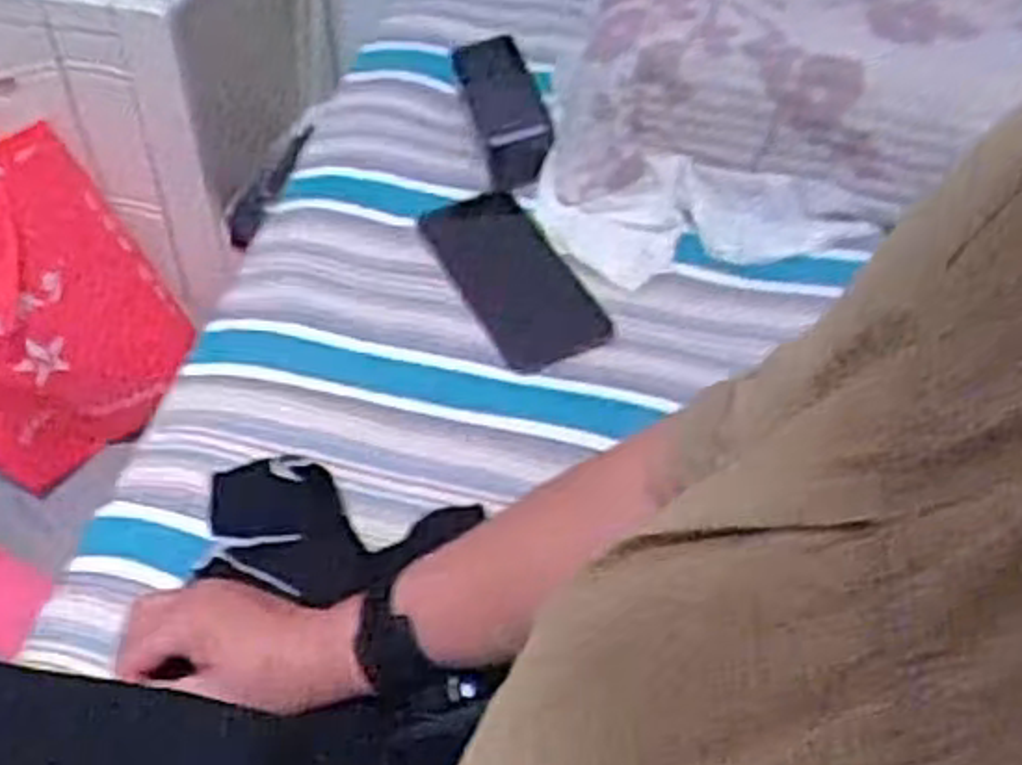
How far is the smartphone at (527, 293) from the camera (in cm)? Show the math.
Opposite edges: (459, 201), (567, 359)
Actual size across the line of sight ~ 13.4 cm
Size in pixels = sqrt((567 - 459)**2 + (359 - 201)**2) = 191 px
Focal length ~ 1210 px
Distance = focal length * actual size / size in pixels = 1210 * 13.4 / 191 = 84.9 cm
